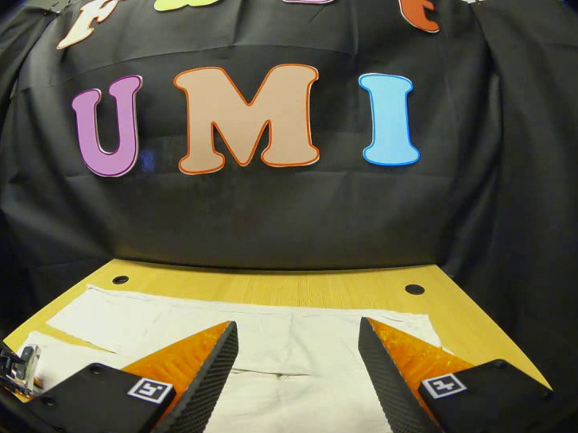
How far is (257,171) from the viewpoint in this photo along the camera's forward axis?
1.750 ft

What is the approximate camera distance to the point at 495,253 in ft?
1.987

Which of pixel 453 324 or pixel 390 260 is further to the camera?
pixel 390 260

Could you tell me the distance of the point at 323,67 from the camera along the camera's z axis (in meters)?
0.467

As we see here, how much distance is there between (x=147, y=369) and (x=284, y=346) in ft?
1.182

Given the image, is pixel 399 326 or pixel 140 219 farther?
pixel 140 219

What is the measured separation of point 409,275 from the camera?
1.962ft

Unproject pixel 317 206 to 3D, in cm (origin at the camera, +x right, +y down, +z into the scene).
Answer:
(6.4, -2.4, 56.7)

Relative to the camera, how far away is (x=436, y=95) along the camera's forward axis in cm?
50.4

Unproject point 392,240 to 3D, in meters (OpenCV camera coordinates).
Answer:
(0.263, 0.069, 0.607)

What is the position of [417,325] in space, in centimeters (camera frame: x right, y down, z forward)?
(25.1, 24.3, 40.9)

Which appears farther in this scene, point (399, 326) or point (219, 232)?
point (219, 232)

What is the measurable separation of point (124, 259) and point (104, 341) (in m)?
0.350

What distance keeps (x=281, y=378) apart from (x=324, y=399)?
7.9 cm

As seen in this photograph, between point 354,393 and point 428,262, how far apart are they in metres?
0.494

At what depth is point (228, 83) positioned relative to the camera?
0.461 m

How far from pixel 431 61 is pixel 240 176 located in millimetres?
610

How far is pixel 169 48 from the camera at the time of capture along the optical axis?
1.370 ft

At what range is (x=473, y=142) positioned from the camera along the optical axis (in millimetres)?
550

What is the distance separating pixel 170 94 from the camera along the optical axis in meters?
0.458

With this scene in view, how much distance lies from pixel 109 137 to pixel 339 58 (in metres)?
0.578
